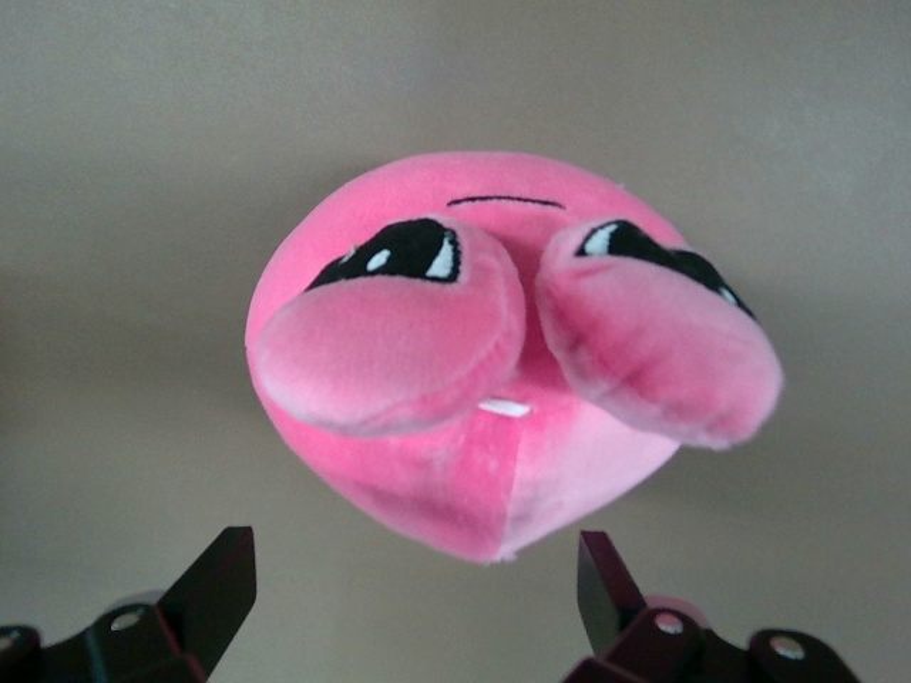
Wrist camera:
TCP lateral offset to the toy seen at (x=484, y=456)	Right: 0.02 m.
